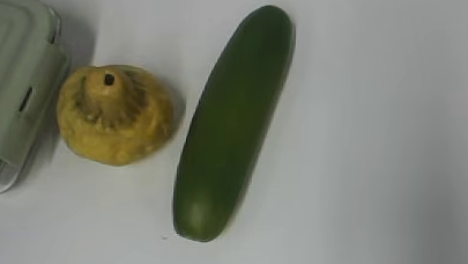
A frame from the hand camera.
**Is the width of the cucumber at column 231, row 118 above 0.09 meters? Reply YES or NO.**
NO.

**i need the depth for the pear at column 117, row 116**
0.357 meters.

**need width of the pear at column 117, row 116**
0.078 meters.

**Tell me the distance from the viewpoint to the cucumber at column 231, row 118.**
0.374 meters.

